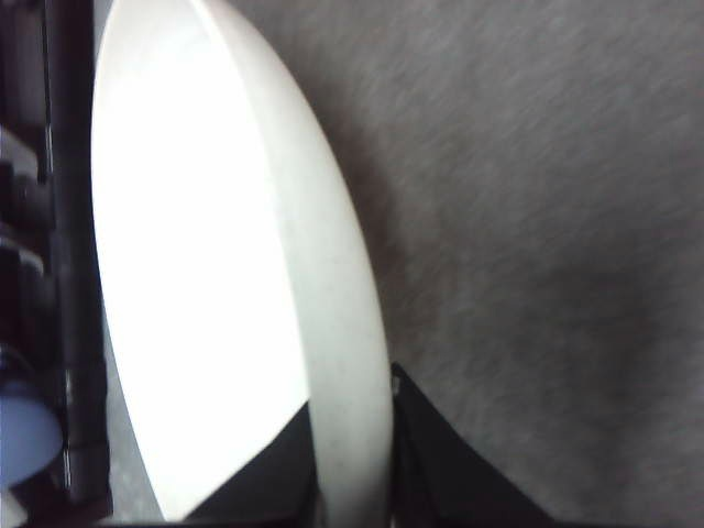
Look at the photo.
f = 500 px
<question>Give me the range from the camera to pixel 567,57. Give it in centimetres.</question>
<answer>11.5 cm</answer>
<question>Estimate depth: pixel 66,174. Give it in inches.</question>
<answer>10.1 in</answer>
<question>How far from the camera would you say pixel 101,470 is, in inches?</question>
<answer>12.0 in</answer>
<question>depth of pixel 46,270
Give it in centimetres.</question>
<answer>26.1 cm</answer>
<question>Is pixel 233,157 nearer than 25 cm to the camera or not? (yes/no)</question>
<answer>yes</answer>
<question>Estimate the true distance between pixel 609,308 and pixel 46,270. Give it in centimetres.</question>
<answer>26.6 cm</answer>
